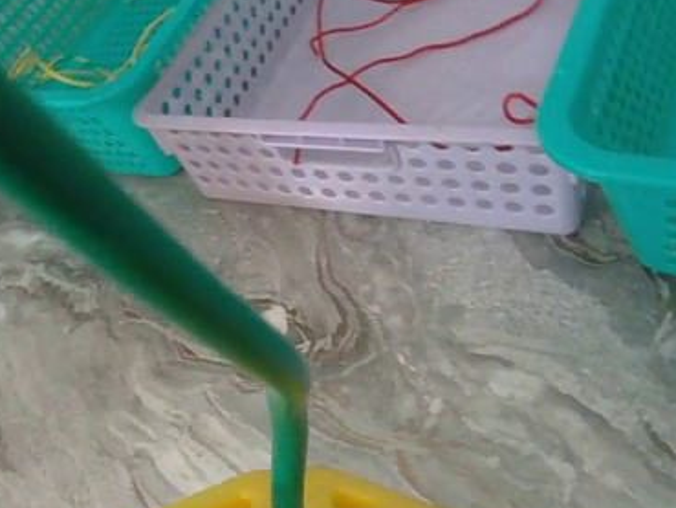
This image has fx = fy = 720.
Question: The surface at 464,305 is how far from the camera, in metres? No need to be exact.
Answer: 0.37 m

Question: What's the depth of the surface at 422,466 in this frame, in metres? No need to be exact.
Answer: 0.32 m

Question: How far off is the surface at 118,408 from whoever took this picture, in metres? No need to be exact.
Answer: 0.38 m

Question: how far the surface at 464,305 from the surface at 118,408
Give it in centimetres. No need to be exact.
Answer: 19 cm

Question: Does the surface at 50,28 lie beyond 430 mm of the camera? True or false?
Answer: true

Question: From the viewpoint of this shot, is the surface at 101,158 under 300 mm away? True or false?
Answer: false

